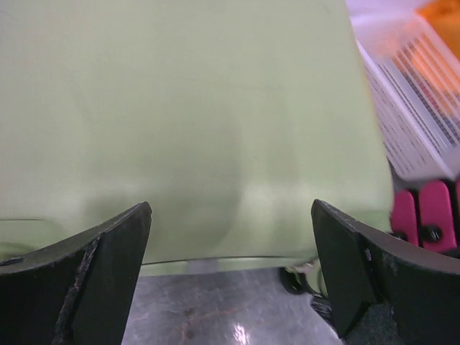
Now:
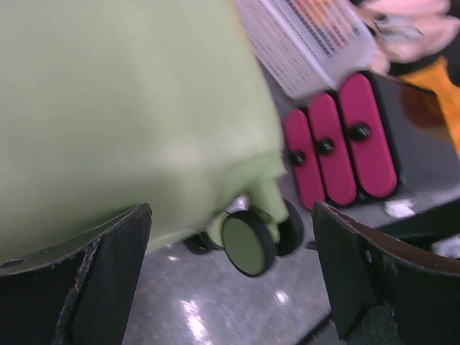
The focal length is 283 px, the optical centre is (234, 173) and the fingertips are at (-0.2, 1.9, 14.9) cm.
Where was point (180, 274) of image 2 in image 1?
[258, 311]
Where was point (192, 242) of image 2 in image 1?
[286, 279]
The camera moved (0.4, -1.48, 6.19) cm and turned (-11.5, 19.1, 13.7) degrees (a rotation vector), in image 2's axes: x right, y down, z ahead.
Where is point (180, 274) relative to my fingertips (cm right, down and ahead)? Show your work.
Match in image 1: (258, 311)
Lens distortion: small
With the camera's turn undone = (258, 311) rotated by (11.5, -19.1, -13.7) degrees = (189, 249)
Disparity in y = 249 - 274 = -25 px
Pixels from centre = 249 - 173 = 76 px
Depth = (focal length * move down - pixels from centre * move ahead) / disparity = (283 * (-1.48) - 76 * 6.19) / (-25) = (-418.84 - 470.44) / (-25) = -889.28 / (-25) = 35.6 cm
Right of the camera = (x - centre x) * depth / focal length = (180 - 234) * 35.6 / 283 = -6.8 cm
Down from the camera = (y - centre y) * depth / focal length = (274 - 173) * 35.6 / 283 = 12.7 cm
Offset = (right, down, depth) - fingertips = (-6.8, 12.7, 35.6) - (-0.2, 1.9, 14.9) = (-6.6, 10.8, 20.7) cm
If I closed now, would that point be between the fingertips? no
